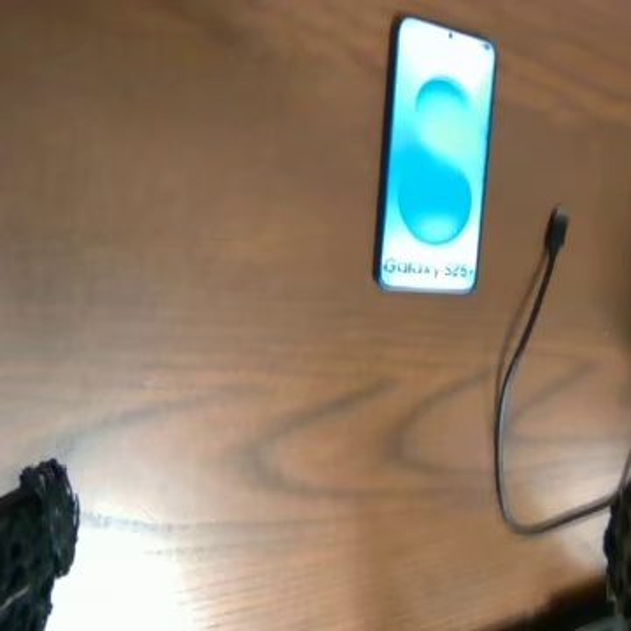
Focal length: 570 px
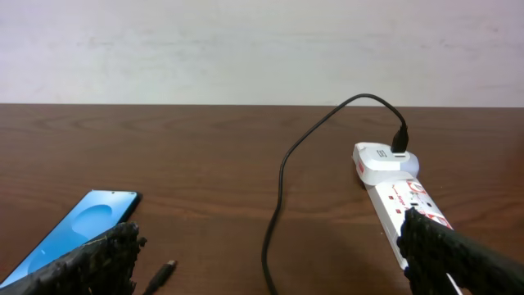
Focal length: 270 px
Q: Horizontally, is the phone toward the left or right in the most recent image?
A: left
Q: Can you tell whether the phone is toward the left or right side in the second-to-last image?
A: right
